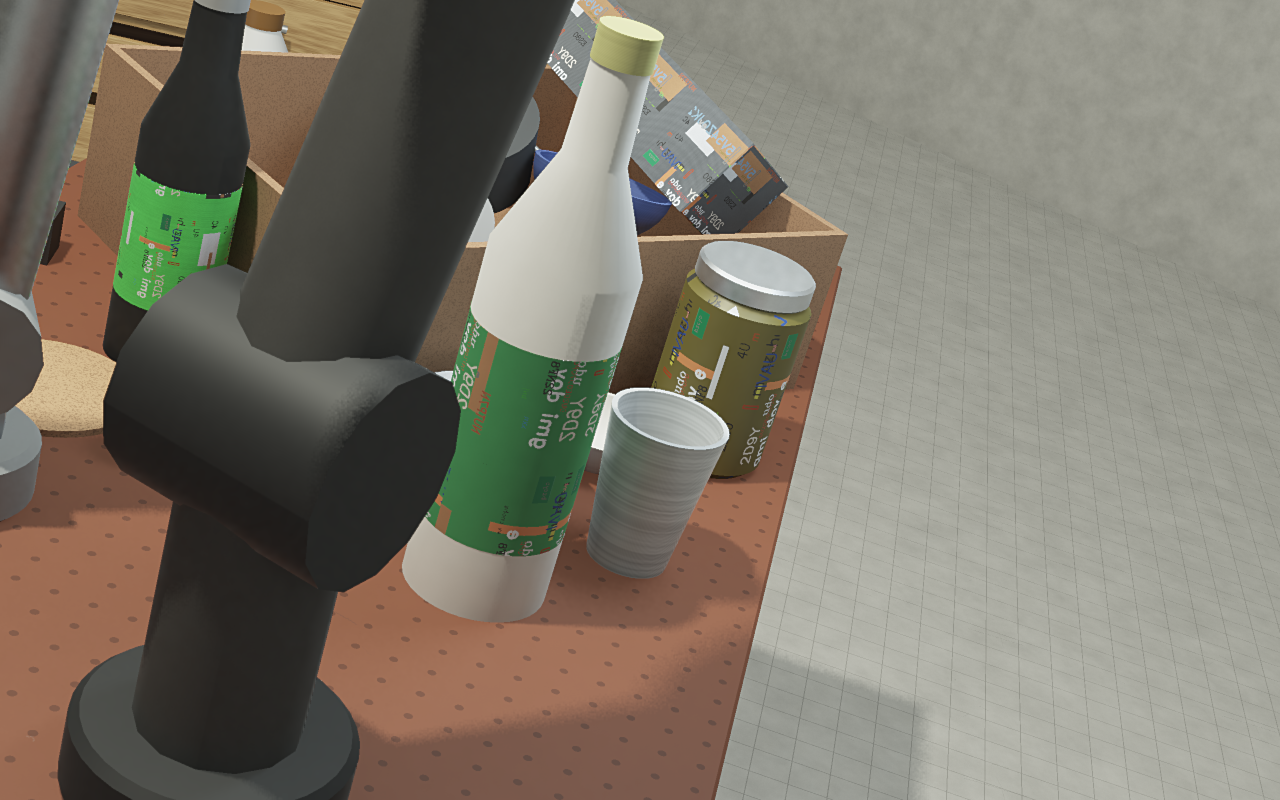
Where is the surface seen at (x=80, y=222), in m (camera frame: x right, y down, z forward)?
(-0.368, -0.117, 1.208)

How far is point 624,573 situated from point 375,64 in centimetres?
42.6

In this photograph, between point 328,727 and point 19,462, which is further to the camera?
point 19,462

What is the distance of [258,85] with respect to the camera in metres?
1.246

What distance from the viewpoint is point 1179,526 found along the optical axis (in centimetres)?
286.9

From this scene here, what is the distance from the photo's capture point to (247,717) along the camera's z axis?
2.308 ft

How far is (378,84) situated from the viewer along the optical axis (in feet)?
2.096

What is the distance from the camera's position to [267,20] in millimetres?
1332

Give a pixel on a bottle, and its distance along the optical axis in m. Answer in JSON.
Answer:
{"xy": [540, 353], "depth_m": 0.859}

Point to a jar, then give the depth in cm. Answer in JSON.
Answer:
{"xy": [737, 343], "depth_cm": 108.9}

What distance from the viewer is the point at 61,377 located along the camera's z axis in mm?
1013

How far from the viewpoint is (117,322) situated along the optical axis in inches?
41.16

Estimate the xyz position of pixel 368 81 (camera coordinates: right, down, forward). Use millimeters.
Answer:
(-94, -111, 640)

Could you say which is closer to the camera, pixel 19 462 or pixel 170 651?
pixel 170 651

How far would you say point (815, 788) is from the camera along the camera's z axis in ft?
6.485

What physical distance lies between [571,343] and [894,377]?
2275 mm

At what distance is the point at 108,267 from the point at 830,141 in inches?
127.96

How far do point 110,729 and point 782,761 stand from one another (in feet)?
4.469

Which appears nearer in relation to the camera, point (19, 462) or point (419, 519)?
point (419, 519)
